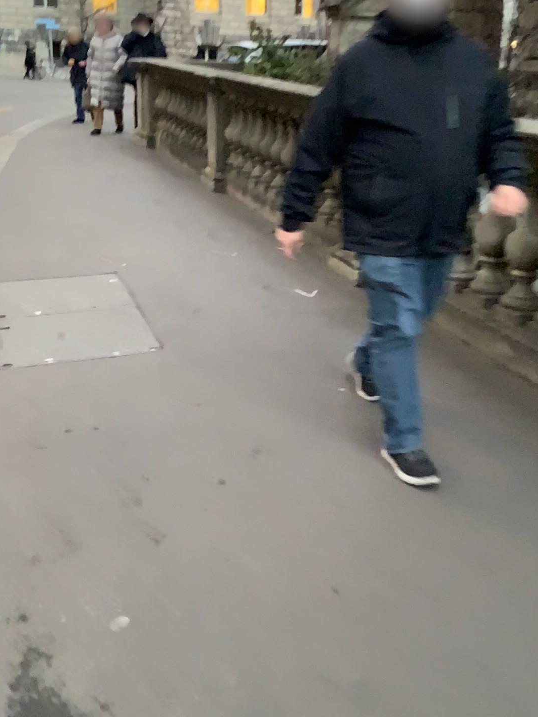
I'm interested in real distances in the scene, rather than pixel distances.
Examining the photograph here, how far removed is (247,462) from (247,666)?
0.94 m

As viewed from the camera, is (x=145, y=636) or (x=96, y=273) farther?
(x=96, y=273)

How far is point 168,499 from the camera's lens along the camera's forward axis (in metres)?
2.55

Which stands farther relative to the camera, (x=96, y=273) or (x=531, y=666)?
(x=96, y=273)

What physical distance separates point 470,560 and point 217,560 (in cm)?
71

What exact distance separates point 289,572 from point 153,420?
1021 millimetres

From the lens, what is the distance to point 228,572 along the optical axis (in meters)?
2.23

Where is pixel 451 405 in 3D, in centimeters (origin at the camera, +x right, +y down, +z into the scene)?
(74, 19, 323)

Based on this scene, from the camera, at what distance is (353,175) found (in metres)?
2.61

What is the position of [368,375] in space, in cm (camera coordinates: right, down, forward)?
(36, 6, 291)

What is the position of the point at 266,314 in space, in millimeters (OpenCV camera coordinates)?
(-13, -230, 4183)

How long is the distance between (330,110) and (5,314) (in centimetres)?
227

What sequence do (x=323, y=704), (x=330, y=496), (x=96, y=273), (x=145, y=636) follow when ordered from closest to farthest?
(x=323, y=704)
(x=145, y=636)
(x=330, y=496)
(x=96, y=273)

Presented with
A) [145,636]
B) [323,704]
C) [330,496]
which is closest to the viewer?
[323,704]

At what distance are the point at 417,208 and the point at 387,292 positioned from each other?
0.30 metres

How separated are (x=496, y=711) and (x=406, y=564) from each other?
532 mm

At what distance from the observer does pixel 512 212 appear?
3550 millimetres

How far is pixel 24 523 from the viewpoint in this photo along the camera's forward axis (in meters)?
2.43

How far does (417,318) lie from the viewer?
281cm

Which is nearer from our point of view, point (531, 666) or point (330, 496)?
point (531, 666)

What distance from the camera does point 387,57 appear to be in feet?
8.27

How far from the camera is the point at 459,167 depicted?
8.42 ft

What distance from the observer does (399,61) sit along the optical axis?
2519 millimetres
